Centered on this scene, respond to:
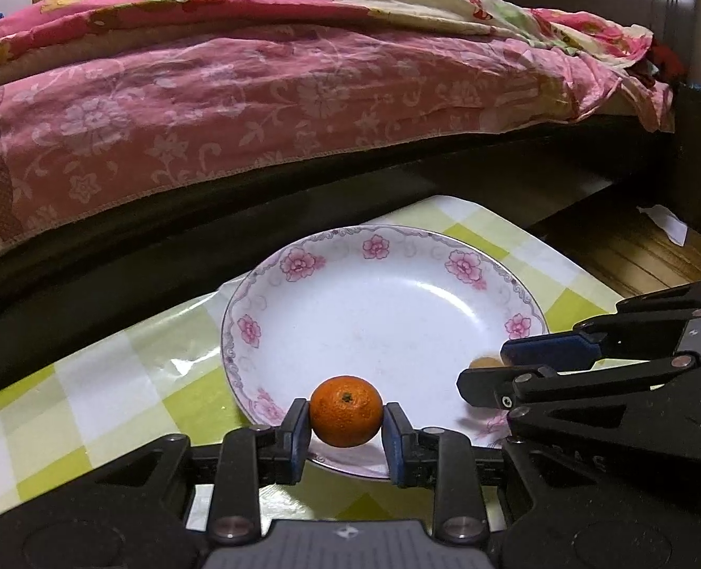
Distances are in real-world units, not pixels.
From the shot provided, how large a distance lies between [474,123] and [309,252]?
235 mm

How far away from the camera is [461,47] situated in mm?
340

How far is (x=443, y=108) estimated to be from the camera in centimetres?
33.8

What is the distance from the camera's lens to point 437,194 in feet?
1.212

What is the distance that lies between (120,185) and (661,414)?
27.6 centimetres

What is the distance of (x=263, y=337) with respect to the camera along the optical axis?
219 mm

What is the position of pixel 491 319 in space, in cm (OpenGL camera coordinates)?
(8.9, -2.1, -23.4)

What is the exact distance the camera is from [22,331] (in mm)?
188

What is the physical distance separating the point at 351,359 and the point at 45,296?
0.658 feet

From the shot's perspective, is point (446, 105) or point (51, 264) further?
point (446, 105)

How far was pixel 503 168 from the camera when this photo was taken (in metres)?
0.424

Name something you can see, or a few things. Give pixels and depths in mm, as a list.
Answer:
- orange mandarin [347,410]: 138 mm
- pink floral cover [239,97]: 233 mm
- plate [260,317]: 225 mm
- green-and-white checked tablecloth [97,375]: 200 mm

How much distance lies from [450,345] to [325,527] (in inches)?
7.15

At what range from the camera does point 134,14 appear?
0.632ft

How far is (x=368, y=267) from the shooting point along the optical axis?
27.2cm

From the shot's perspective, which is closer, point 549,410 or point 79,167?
point 549,410

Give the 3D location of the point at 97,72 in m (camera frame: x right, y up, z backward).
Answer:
(-0.160, 0.141, -0.185)

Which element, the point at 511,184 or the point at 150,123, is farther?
the point at 511,184
